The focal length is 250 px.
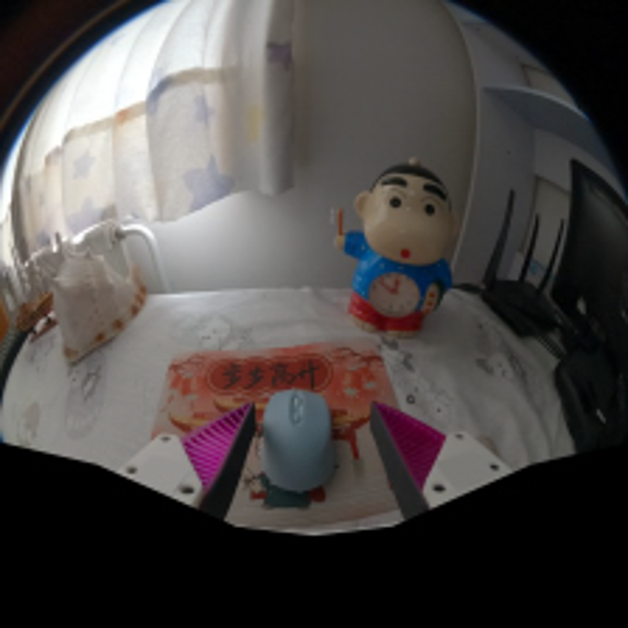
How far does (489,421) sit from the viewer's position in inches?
8.23

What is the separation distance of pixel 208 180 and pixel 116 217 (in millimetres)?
314

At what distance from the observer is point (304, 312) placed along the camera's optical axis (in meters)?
0.353

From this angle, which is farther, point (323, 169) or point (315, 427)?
point (323, 169)

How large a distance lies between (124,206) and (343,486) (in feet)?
2.175

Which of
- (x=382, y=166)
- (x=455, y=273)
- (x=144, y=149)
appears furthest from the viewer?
(x=455, y=273)

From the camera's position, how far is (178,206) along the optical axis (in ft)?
1.225

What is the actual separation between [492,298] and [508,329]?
6.9 cm

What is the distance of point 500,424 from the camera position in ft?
0.666

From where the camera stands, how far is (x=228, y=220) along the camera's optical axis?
52.6cm

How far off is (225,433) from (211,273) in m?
0.584

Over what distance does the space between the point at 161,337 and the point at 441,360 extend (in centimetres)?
38.5

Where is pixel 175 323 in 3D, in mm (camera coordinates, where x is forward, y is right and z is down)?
(322, -206, 16)

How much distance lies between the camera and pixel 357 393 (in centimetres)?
24.8

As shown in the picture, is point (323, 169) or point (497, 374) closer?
point (497, 374)

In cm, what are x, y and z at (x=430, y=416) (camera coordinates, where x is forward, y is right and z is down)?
(22.5, 12.5, 11.1)

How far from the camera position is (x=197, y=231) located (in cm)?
53.5

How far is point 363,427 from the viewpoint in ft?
0.715

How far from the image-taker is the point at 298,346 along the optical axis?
30.2 cm

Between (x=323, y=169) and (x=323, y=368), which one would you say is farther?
(x=323, y=169)

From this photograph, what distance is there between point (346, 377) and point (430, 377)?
10.5 centimetres

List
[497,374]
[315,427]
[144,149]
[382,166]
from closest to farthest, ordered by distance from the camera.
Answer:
[315,427] → [497,374] → [144,149] → [382,166]

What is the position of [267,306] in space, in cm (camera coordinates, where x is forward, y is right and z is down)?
(36.0, -6.9, -0.9)
